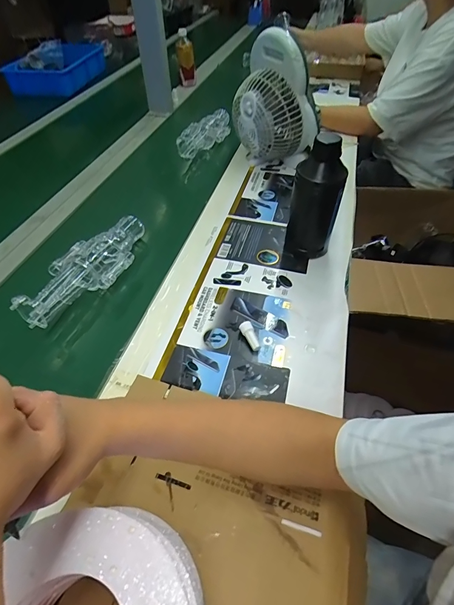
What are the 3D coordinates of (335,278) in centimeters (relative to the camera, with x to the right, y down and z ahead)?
(20.8, -4.6, 65.9)

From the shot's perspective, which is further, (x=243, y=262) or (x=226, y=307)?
(x=243, y=262)

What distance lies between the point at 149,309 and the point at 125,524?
354 mm

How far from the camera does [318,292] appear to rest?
2.082ft

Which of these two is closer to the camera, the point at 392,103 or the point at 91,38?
the point at 392,103

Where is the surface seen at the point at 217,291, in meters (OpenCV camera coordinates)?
(-0.017, -0.021, 0.632)

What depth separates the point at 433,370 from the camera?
43.31 inches

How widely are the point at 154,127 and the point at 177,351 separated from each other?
913mm

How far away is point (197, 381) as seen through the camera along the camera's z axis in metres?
0.511

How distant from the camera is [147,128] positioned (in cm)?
113.1

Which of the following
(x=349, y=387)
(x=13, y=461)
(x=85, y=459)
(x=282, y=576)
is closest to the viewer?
(x=13, y=461)

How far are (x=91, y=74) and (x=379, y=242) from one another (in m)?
1.304

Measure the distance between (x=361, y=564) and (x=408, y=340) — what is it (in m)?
0.790

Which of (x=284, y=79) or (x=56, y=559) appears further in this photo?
(x=284, y=79)

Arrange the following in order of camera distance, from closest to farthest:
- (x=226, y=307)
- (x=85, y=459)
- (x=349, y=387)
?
(x=85, y=459) < (x=226, y=307) < (x=349, y=387)

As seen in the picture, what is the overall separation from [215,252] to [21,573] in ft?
1.837

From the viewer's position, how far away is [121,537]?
0.298 meters

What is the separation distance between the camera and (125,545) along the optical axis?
0.294 meters

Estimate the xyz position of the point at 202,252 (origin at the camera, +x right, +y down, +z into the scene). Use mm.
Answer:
(-51, -103, 706)

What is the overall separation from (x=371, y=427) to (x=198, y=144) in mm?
868

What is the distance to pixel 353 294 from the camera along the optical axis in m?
0.747

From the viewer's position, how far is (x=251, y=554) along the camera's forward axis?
0.367m

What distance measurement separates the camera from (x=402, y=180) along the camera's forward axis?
117.3 cm
